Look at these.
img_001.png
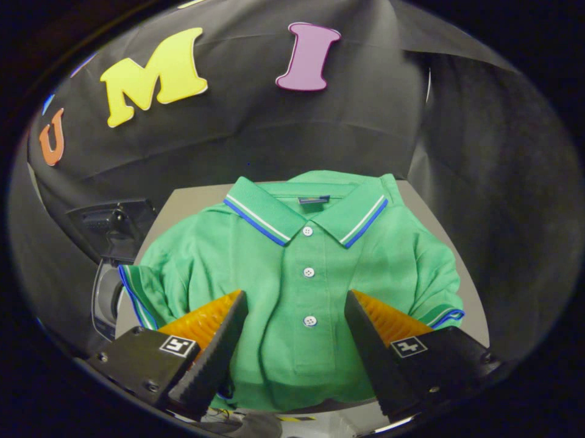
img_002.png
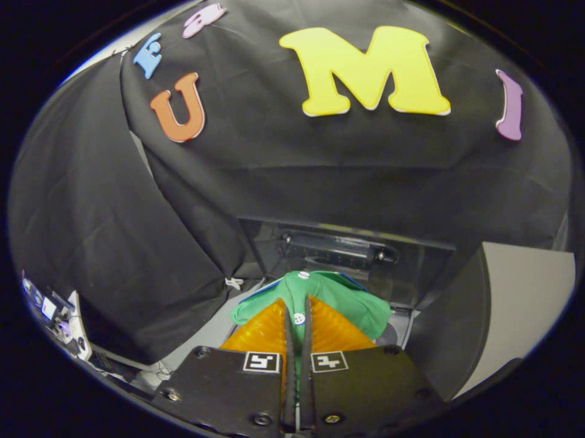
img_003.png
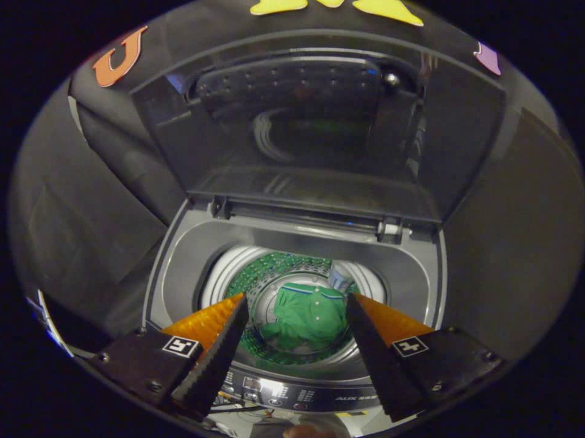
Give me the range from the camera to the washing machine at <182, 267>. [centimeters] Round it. 24 cm.
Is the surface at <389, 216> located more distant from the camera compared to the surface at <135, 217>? No.
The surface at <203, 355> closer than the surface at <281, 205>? Yes.
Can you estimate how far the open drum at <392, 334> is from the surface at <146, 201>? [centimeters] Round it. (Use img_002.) 109 cm.
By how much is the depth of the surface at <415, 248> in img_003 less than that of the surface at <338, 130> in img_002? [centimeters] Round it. 24 cm.
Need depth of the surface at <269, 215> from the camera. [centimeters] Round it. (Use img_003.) 24 cm.
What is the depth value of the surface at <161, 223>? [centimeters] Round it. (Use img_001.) 22 cm.
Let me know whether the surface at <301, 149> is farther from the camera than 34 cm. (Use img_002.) Yes.
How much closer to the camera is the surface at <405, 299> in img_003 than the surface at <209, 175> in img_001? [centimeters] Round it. 42 cm.
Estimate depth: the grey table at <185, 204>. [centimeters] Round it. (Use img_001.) 24 cm.
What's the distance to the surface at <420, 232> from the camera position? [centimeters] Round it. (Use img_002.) 57 cm.
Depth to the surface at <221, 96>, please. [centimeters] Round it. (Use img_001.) 40 cm.
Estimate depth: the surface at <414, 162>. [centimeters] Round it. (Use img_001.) 60 cm.
